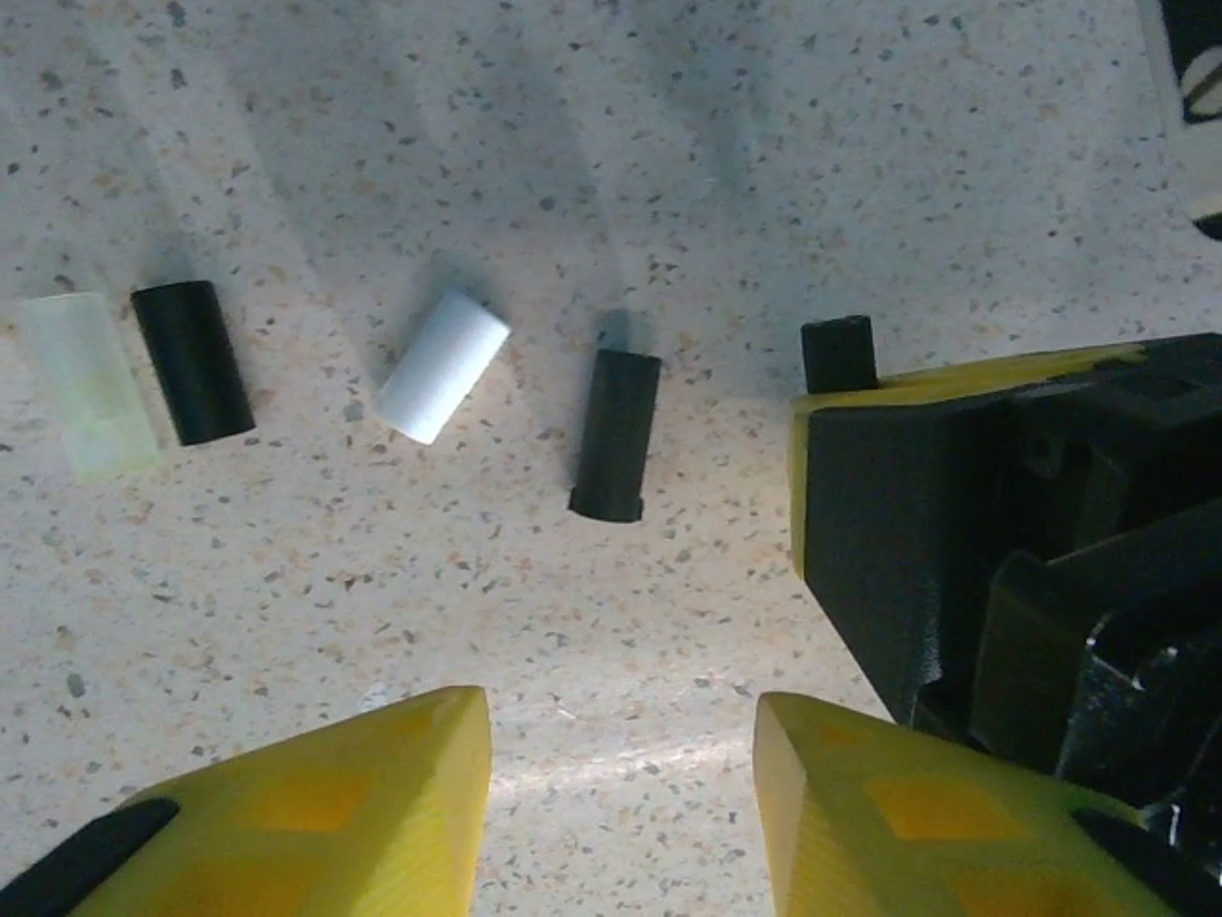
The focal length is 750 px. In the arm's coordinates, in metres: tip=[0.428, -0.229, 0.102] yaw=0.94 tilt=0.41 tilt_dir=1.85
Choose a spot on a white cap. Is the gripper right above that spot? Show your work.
White cap: at (443, 369)
Going straight down, the gripper lands at: (530, 546)
Gap right in the picture ≈ -0.019 m
Gap up in the picture ≈ 0.043 m
Picture right, in the arm's axes = (cos(yaw), sin(yaw)) = (cos(0.94), sin(0.94)) = (0.590, 0.808)
Picture up, in the arm's axes = (-sin(yaw), cos(yaw)) = (-0.808, 0.590)
Move = gap right × picture right + gap up × picture up = -0.019 × (0.590, 0.808) + 0.043 × (-0.808, 0.590) = (-0.046, 0.010) m
Target = tip + move = (0.428, -0.229) + (-0.046, 0.010) = (0.382, -0.219) m
Distance to move = √((-0.046)² + 0.010²) = 0.047 m
Lined up (within 0.02 m)? 0.047 ≥ 0.02, so no
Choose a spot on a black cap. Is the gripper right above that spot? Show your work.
Black cap: at (193, 362)
Going straight down, the gripper lands at: (530, 546)
Gap right in the picture ≈ -0.067 m
Gap up in the picture ≈ 0.045 m
Picture right, in the arm's axes = (cos(yaw), sin(yaw)) = (cos(0.94), sin(0.94)) = (0.590, 0.808)
Picture up, in the arm's axes = (-sin(yaw), cos(yaw)) = (-0.808, 0.590)
Move = gap right × picture right + gap up × picture up = -0.067 × (0.590, 0.808) + 0.045 × (-0.808, 0.590) = (-0.076, -0.028) m
Target = tip + move = (0.428, -0.229) + (-0.076, -0.028) = (0.352, -0.257) m
Distance to move = √((-0.076)² + (-0.028)²) = 0.081 m
Lined up (within 0.02 m)? 0.081 ≥ 0.02, so no
